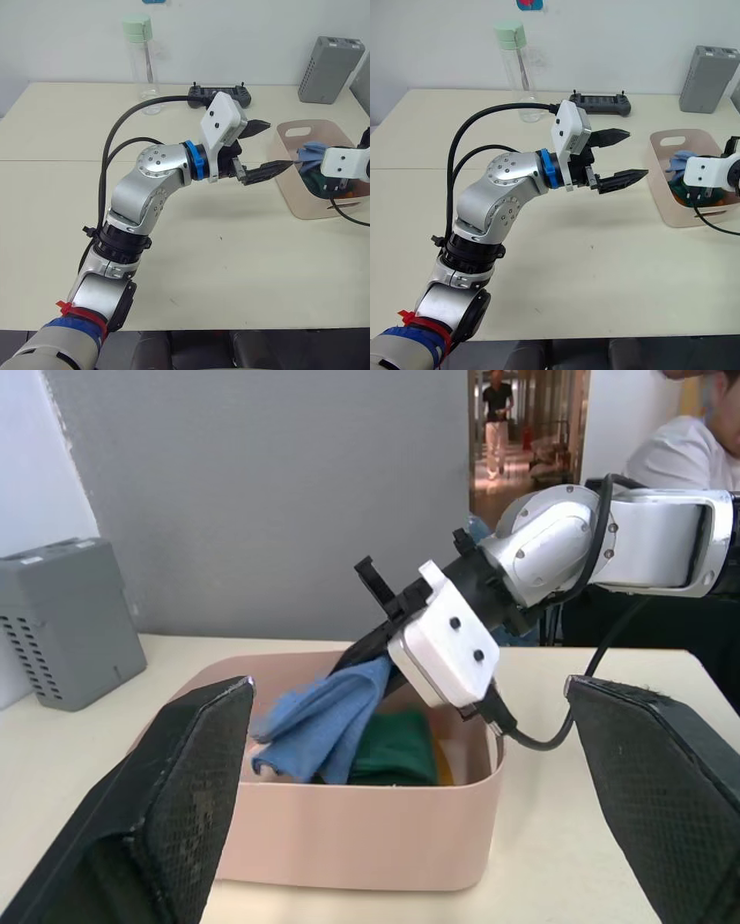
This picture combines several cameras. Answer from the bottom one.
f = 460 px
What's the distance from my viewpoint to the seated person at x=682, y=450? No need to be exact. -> 88 centimetres.
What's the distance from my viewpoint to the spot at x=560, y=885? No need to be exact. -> 29 centimetres.
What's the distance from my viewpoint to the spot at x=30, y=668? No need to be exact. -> 60 centimetres.
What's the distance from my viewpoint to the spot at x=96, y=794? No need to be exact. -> 6 centimetres.
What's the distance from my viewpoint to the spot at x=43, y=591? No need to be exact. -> 55 centimetres.
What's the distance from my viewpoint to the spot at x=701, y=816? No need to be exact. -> 6 centimetres.
